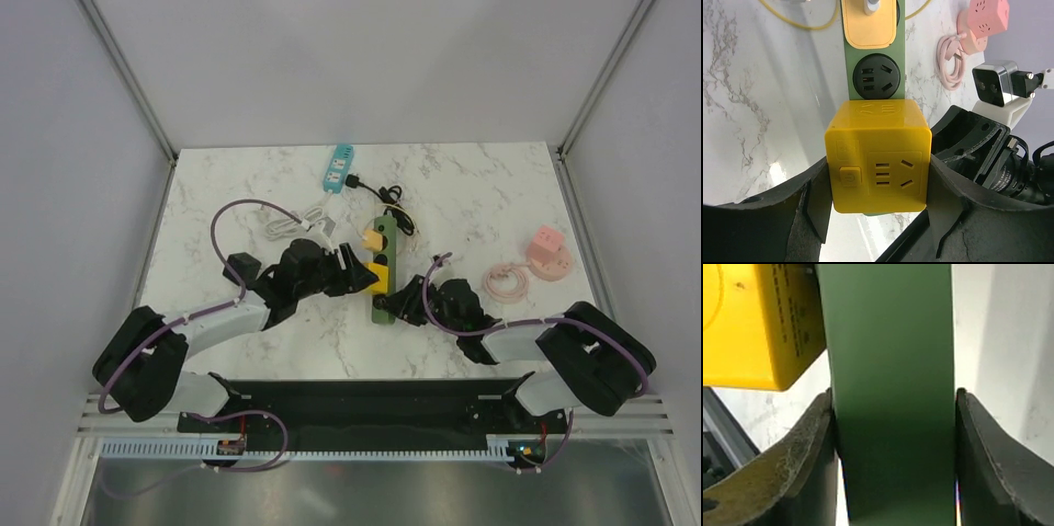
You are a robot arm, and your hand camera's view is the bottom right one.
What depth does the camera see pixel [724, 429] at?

533 mm

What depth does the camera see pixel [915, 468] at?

126 mm

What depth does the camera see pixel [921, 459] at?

125 mm

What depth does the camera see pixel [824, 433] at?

115 mm

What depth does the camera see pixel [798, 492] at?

84 mm

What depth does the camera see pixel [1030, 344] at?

184 mm

